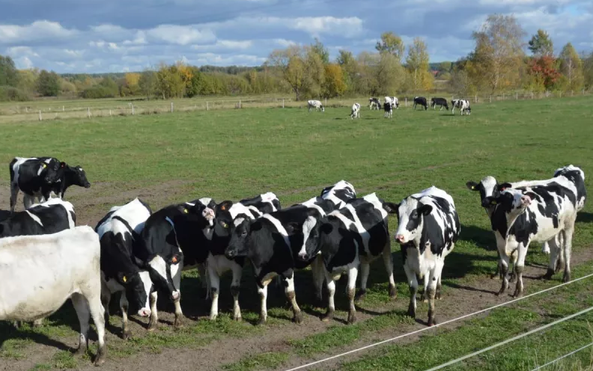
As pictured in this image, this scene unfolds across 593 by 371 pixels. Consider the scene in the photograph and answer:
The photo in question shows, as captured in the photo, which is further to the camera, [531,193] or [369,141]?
[369,141]

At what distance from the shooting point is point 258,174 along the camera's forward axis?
2429cm

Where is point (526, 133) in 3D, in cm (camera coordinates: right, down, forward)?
(1358, -306, 3901)

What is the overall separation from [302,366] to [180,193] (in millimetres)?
14250

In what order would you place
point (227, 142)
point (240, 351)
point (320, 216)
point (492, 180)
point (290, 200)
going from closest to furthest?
point (240, 351) < point (320, 216) < point (492, 180) < point (290, 200) < point (227, 142)

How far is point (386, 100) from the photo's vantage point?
55200 mm

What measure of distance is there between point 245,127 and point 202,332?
3419cm

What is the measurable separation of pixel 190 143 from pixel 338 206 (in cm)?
2302

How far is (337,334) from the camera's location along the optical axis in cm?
987

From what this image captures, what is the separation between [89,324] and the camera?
10307mm

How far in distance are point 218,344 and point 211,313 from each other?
1.15 m

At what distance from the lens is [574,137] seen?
36.3 meters

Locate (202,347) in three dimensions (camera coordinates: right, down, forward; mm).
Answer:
(-1384, 2386, 9470)

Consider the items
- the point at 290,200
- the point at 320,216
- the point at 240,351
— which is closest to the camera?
the point at 240,351

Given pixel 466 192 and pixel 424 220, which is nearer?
pixel 424 220

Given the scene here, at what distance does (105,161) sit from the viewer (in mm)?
28607

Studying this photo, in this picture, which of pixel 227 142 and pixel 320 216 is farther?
pixel 227 142

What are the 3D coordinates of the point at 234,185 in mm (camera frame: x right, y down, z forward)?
(-2115, 16, 22129)

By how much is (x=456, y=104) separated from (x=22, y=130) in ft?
118

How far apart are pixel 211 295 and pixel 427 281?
3.73 m

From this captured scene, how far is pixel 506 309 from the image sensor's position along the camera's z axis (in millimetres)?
10791

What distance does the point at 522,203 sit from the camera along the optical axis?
442 inches

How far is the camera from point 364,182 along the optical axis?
23.0 meters
